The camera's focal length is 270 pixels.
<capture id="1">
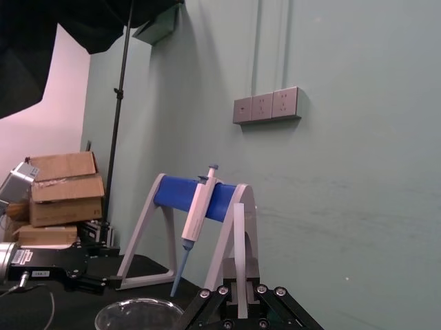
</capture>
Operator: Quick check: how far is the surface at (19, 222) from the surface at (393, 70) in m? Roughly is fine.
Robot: About 2.31m.
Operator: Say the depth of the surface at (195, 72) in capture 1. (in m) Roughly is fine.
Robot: About 1.23m.
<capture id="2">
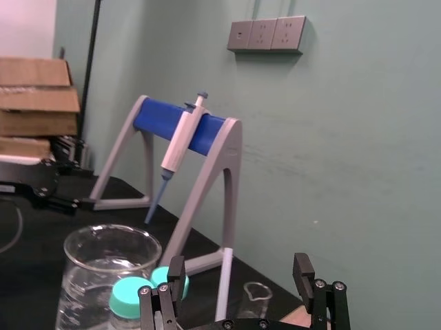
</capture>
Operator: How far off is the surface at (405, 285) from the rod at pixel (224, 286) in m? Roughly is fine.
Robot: About 0.56m.
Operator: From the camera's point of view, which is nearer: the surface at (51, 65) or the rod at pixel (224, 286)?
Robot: The rod at pixel (224, 286).
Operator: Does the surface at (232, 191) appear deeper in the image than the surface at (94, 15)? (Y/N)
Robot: N.
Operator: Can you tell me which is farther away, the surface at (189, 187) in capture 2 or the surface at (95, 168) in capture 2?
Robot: The surface at (95, 168) in capture 2.
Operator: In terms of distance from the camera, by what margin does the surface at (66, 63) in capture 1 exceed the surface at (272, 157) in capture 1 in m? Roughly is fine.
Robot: About 1.50m.
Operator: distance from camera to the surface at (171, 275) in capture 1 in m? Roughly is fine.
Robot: About 0.70m.
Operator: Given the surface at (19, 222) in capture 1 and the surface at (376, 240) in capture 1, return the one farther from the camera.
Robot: The surface at (19, 222) in capture 1.
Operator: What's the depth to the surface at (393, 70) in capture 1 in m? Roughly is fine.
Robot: About 0.64m.
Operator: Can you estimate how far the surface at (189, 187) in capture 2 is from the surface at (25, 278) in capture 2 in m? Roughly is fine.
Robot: About 0.71m.
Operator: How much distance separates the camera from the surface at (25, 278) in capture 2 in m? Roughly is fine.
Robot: About 0.36m.
